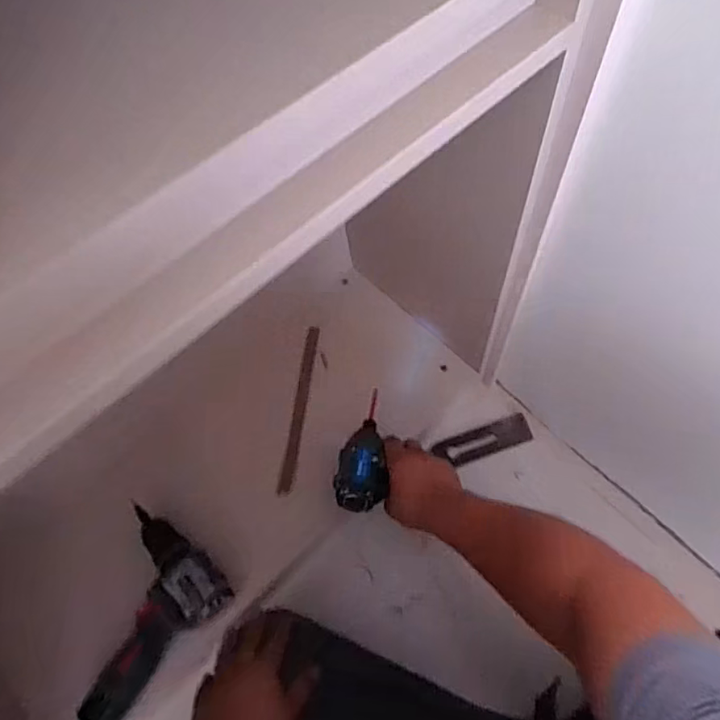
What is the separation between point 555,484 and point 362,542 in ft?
1.047

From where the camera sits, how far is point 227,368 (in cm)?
89.1

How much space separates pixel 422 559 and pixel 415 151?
0.669 m

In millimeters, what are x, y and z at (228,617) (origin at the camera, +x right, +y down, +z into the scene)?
(-177, 352, 767)

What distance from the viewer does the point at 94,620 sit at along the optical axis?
2.780 ft

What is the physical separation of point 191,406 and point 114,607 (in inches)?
12.81

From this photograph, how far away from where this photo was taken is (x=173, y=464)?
83.0cm

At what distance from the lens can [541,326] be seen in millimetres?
797

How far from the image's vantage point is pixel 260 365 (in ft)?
2.939

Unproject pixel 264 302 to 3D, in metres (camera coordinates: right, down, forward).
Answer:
(-0.159, -0.098, 0.921)

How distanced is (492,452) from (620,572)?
48.7 centimetres

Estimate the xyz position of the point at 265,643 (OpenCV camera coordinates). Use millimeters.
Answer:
(-108, 331, 653)

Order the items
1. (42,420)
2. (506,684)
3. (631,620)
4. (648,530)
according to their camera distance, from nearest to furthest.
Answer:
(42,420)
(631,620)
(506,684)
(648,530)

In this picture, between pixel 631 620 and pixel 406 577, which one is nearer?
pixel 631 620

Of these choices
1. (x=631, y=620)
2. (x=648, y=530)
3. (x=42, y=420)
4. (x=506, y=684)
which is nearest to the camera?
(x=42, y=420)

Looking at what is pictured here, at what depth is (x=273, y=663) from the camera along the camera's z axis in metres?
0.625

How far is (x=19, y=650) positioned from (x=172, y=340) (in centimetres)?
72.8

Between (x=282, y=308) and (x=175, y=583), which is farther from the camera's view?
(x=282, y=308)

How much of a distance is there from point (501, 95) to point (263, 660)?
2.051 ft

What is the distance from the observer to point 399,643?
2.532ft

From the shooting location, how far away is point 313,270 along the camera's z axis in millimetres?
939

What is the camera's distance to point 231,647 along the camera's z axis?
2.171 feet

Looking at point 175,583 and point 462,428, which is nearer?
point 175,583
